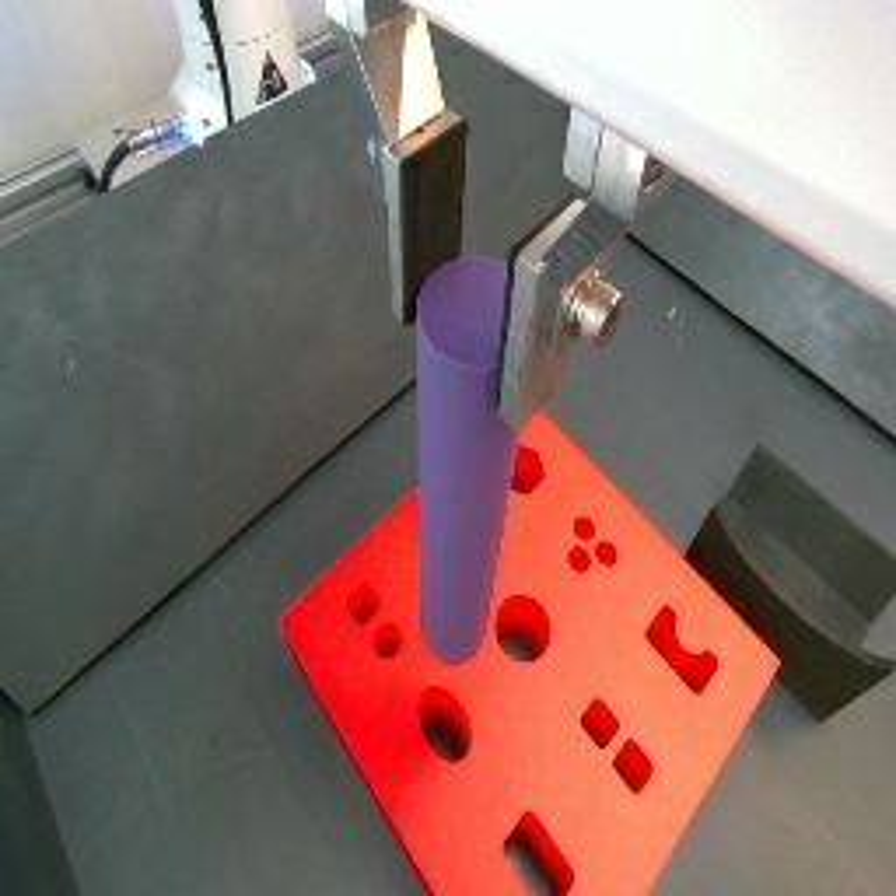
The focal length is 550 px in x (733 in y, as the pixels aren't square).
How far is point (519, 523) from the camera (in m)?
0.387
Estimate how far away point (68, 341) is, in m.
0.365
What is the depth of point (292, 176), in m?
0.439
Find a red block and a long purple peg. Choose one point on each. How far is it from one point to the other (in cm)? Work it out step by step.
Red block: pixel (684, 789), depth ≈ 30.8 cm
Long purple peg: pixel (456, 474), depth ≈ 17.6 cm
Offset across the image ≈ 19.2 cm
Depth offset = 30.8 - 17.6 = 13.2 cm
Straight-line distance = sqrt(offset across the image^2 + depth offset^2) = sqrt(19.2^2 + 13.2^2) = 23.3 cm
